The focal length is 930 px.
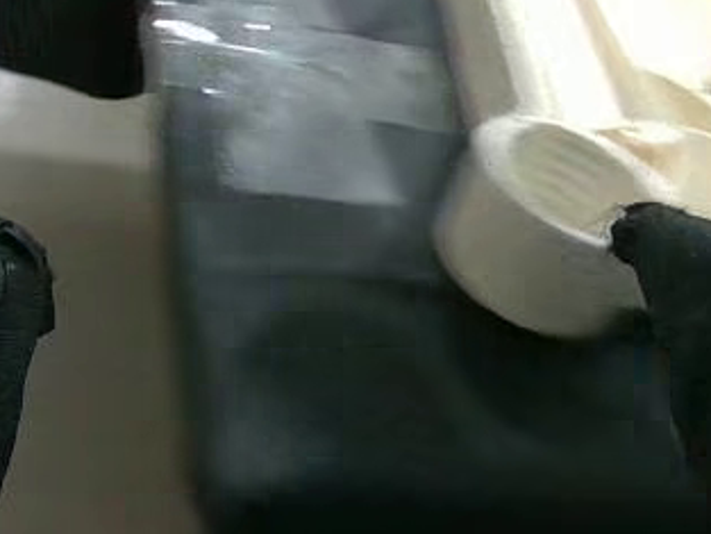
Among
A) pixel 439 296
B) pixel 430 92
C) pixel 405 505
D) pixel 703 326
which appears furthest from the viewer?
pixel 430 92

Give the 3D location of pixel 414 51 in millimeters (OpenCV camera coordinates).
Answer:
(22, -83, 347)

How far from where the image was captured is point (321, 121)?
293 mm

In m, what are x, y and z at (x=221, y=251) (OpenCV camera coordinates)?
(-0.035, -0.004, 0.235)

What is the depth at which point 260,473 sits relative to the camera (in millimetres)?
191

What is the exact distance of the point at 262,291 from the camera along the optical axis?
0.749 ft

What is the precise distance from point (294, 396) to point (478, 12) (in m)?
0.20

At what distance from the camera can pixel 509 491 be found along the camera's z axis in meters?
0.21

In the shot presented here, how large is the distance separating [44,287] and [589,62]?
25.3 centimetres

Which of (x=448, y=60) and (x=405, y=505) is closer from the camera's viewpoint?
(x=405, y=505)

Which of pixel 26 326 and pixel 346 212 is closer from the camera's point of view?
pixel 26 326

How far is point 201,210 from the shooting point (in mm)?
245

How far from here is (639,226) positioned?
0.340 feet

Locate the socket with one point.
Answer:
(544, 217)

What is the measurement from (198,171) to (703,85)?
0.813ft

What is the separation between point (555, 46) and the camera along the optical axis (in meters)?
0.31

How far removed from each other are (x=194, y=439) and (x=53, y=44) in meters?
0.67

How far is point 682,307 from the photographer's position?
0.313ft
